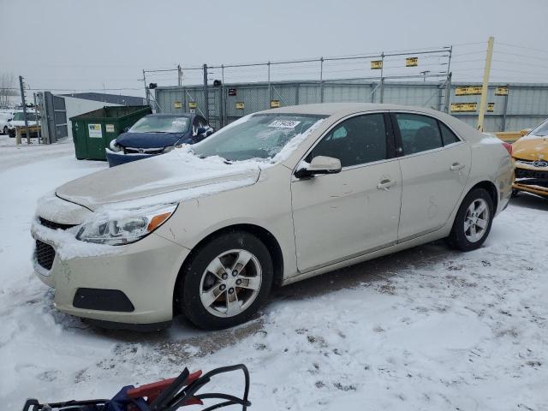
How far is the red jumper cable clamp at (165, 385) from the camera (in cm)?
167.6
